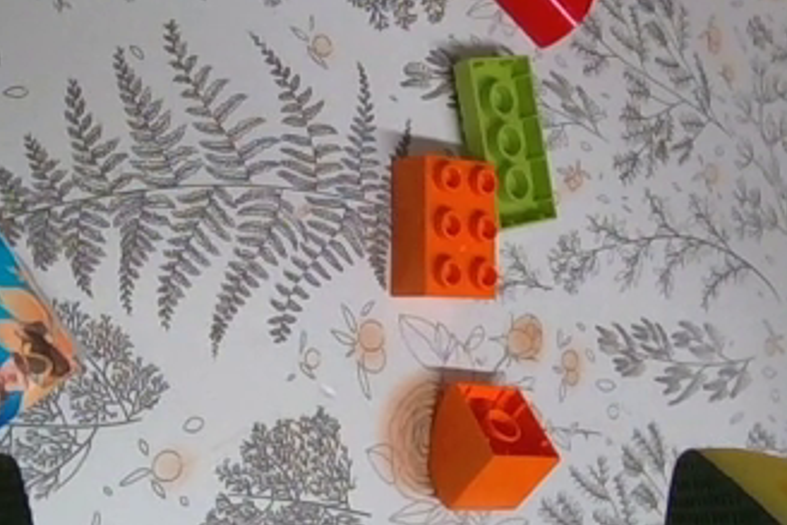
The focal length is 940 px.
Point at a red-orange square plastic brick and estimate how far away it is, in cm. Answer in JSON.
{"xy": [442, 197], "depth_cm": 31.7}
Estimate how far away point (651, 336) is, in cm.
39.7
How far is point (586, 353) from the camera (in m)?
0.373
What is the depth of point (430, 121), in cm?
34.3
